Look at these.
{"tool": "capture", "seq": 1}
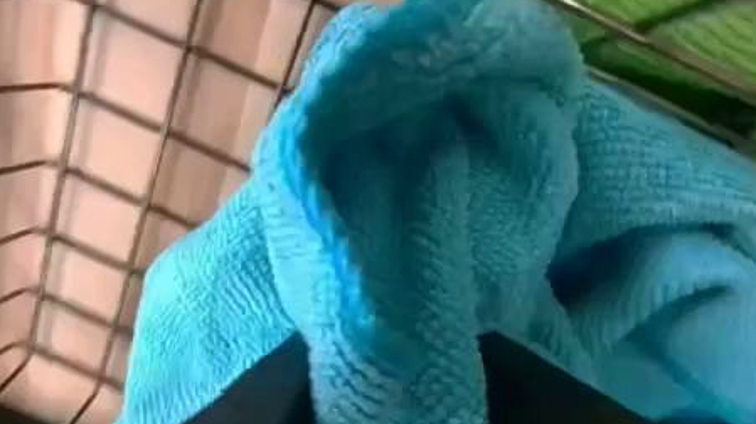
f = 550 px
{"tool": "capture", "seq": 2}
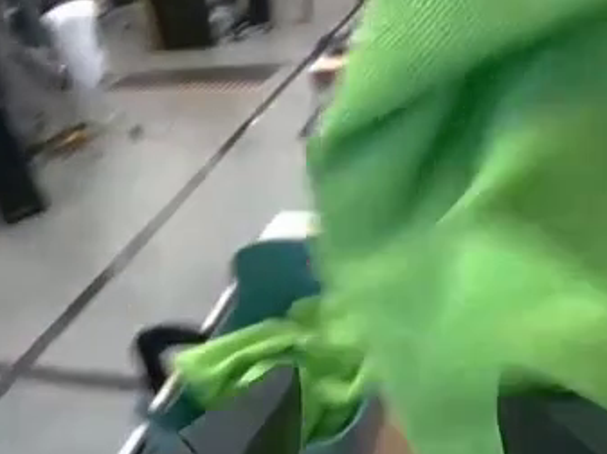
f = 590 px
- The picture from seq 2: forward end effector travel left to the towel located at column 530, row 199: 0.5 in.
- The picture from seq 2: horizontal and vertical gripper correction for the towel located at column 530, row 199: Right 0.9 in, then up 1.4 in.
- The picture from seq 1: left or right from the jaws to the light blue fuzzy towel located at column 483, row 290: Right.
